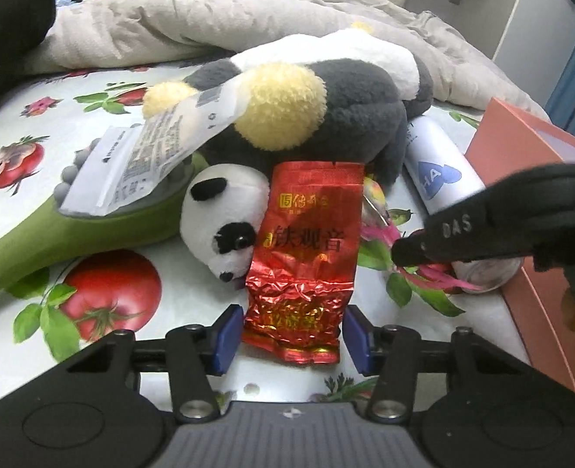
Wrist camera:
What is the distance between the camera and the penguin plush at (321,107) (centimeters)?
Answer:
That's 16.5 centimeters.
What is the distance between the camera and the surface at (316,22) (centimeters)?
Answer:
That's 43.0 centimeters.
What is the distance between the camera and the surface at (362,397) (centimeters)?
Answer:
That's 16.3 centimeters.
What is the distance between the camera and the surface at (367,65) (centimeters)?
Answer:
That's 20.2 centimeters.
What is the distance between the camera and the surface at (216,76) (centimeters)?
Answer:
That's 22.7 centimeters.
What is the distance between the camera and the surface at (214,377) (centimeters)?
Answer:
That's 15.7 centimeters.
